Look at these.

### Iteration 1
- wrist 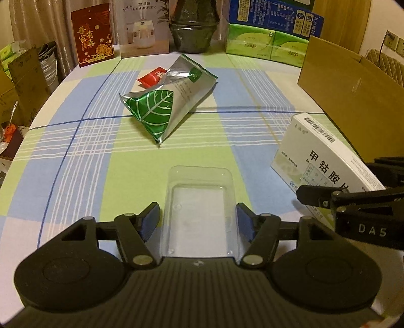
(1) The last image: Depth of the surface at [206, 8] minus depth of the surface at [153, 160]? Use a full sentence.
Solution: The additional distance from the camera to the surface at [206, 8], beyond the surface at [153, 160], is 0.145 m.
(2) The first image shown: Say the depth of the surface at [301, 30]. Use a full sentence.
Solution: The depth of the surface at [301, 30] is 0.374 m.

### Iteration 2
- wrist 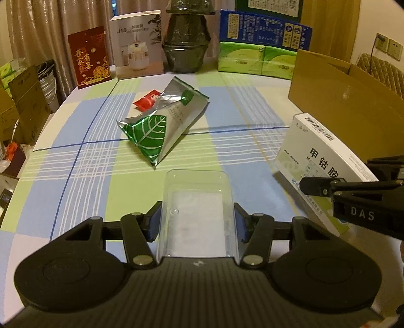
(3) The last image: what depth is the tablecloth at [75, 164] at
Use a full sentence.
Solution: The estimated depth of the tablecloth at [75, 164] from the camera is 0.243 m.
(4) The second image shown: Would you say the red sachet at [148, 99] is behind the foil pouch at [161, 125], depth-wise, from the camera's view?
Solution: yes
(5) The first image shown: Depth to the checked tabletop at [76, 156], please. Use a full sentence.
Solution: The checked tabletop at [76, 156] has a depth from the camera of 0.205 m.
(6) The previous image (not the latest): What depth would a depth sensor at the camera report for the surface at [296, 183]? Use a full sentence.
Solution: Measured from the camera, the surface at [296, 183] is 0.177 m away.
